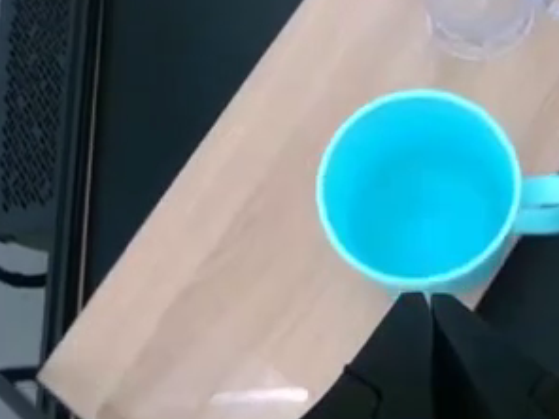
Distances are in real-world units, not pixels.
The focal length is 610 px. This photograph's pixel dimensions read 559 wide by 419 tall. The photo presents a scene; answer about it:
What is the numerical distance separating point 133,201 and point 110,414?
23.7cm

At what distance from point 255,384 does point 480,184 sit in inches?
6.60

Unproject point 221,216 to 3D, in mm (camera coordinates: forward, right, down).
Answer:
(386, -34, 4)

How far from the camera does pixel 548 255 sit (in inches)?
17.53

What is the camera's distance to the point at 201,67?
0.584 metres

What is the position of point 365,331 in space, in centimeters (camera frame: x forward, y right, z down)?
(33.8, 4.9, 6.8)

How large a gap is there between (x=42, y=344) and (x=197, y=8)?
33.3 centimetres

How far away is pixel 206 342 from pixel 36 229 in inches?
24.22

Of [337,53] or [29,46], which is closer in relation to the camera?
[337,53]

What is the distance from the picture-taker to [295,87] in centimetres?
39.4

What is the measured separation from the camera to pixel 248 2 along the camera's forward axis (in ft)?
1.927

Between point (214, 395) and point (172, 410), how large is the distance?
2.6 cm

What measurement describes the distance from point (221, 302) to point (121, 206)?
9.20 inches

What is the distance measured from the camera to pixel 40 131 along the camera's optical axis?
93.0 centimetres

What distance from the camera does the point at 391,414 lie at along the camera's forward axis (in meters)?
0.062

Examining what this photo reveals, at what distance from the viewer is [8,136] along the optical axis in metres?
0.958

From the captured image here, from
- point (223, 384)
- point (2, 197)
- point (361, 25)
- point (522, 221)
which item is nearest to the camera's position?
point (522, 221)

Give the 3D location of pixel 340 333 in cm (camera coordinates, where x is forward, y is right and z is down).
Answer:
(34.2, 3.5, 7.0)

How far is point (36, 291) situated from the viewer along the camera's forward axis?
158.0cm

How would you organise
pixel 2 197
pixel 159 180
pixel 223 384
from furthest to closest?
1. pixel 2 197
2. pixel 159 180
3. pixel 223 384

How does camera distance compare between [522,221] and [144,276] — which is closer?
[522,221]

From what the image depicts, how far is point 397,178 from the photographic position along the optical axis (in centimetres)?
31.7

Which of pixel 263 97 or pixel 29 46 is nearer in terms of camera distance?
pixel 263 97
